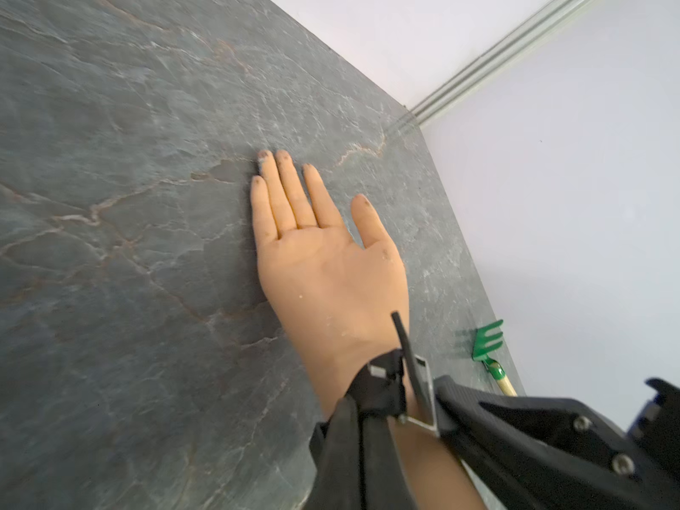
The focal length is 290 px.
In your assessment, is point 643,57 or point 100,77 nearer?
point 100,77

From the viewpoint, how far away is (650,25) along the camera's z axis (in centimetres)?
44.1

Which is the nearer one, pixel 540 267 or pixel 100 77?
pixel 100 77

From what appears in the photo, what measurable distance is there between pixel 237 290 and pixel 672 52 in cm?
71.8

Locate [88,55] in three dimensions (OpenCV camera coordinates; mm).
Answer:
(-130, -97, 152)

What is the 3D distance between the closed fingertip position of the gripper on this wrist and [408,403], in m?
0.019

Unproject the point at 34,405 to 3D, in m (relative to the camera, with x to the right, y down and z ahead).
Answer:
(-0.102, 0.047, 0.100)

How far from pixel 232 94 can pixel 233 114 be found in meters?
0.019

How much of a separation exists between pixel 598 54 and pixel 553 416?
0.657m

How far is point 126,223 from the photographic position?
0.139 metres

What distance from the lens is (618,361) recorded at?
0.468 m

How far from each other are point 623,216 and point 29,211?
2.286 feet

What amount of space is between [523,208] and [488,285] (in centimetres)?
15.6

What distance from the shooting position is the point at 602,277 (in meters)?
0.480

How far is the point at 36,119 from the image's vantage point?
0.417ft

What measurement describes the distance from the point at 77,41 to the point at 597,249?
26.75 inches

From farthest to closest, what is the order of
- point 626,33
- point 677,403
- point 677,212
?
point 626,33 → point 677,212 → point 677,403

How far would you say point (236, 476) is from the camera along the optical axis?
13.6 cm

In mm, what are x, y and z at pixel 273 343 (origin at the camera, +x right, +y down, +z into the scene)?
(-39, 49, 174)

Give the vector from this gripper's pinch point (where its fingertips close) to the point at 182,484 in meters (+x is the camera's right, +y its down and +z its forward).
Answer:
(-0.068, 0.039, 0.025)

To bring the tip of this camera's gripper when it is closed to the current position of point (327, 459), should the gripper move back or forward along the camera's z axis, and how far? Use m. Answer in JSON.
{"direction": "back", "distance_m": 0.027}

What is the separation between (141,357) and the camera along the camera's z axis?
12.5 cm

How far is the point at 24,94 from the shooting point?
0.127 m

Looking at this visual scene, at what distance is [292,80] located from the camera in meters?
0.293

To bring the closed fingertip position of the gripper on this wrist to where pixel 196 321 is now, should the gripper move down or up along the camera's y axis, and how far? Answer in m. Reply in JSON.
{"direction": "up", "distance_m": 0.018}

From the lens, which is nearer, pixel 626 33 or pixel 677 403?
pixel 677 403

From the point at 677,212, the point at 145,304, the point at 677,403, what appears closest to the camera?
the point at 677,403
